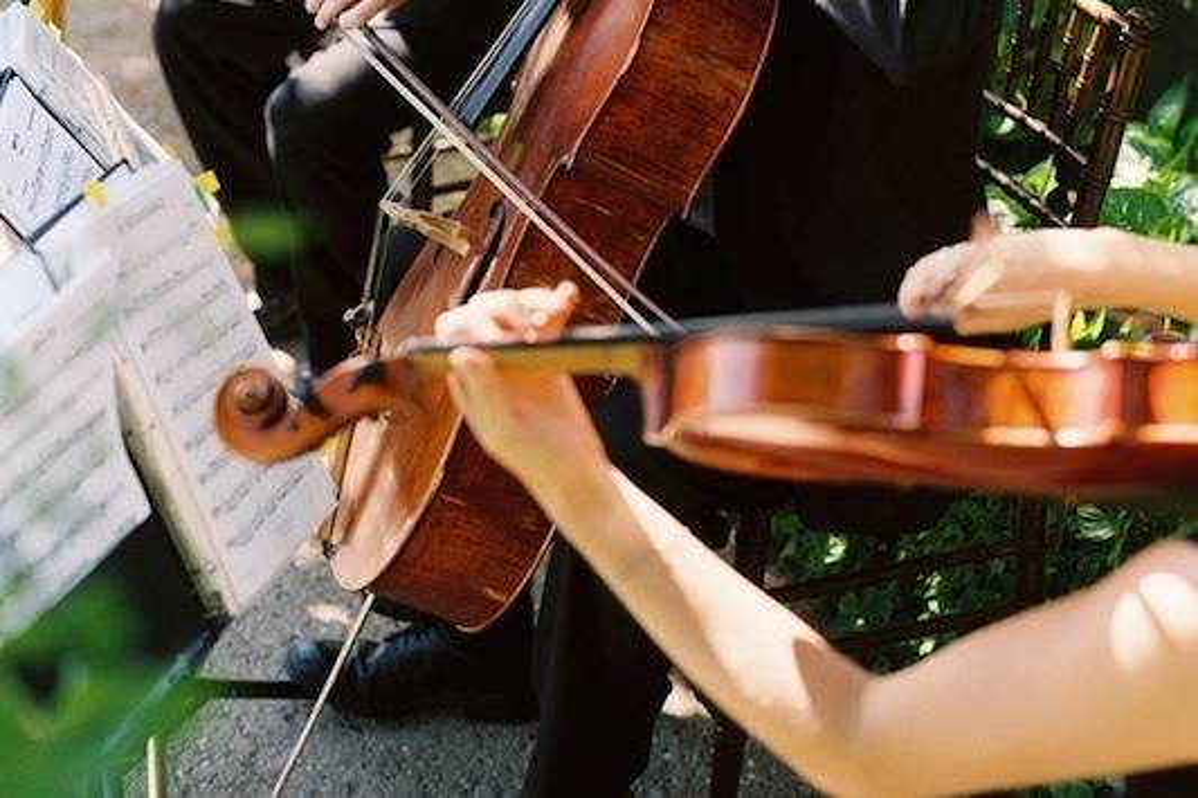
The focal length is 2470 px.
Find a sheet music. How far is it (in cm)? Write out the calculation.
Pixel: (192, 367)
Edge pixels: (138, 174), (273, 574)
Size in the image = √((273 − 138)² + (574 − 174)²) = 422 px
Real size ≈ 28.7 cm
Distance from the camera = focal length × real size ÷ size in the image = 2470 × 28.7 ÷ 422 = 168.0 cm
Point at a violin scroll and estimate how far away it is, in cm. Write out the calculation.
Pixel: (311, 407)
Edge pixels: (216, 428), (412, 381)
Size in the image = √((412 − 216)² + (428 − 381)²) = 202 px
Real size ≈ 12.5 cm
Distance from the camera = focal length × real size ÷ size in the image = 2470 × 12.5 ÷ 202 = 152.8 cm
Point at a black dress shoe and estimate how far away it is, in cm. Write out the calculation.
Pixel: (416, 677)
Edge pixels: (286, 664), (531, 688)
Size in the image = √((531 − 286)² + (688 − 664)²) = 246 px
Real size ≈ 22.9 cm
Distance from the camera = focal length × real size ÷ size in the image = 2470 × 22.9 ÷ 246 = 229.9 cm
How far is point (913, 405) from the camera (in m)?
1.363
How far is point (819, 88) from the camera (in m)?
1.917
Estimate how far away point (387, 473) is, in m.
1.959
